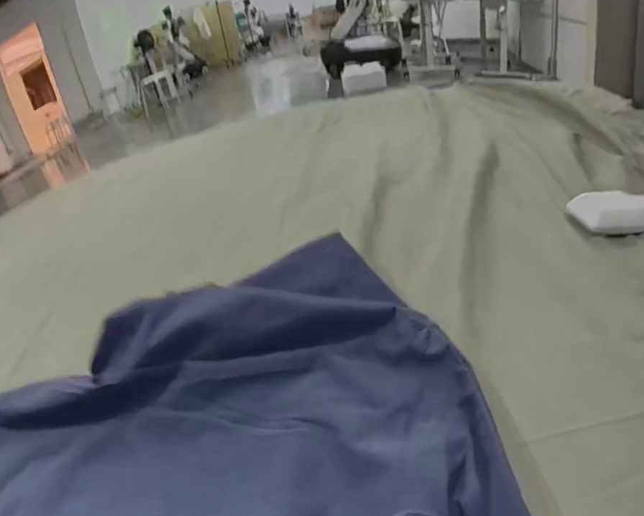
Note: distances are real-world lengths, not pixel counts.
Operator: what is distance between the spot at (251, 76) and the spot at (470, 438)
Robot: The distance of the spot at (251, 76) from the spot at (470, 438) is about 554 centimetres.
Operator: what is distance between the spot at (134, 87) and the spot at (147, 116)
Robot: The distance of the spot at (134, 87) from the spot at (147, 116) is about 116 centimetres.
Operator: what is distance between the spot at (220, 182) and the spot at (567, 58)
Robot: The distance of the spot at (220, 182) from the spot at (567, 58) is about 294 centimetres.
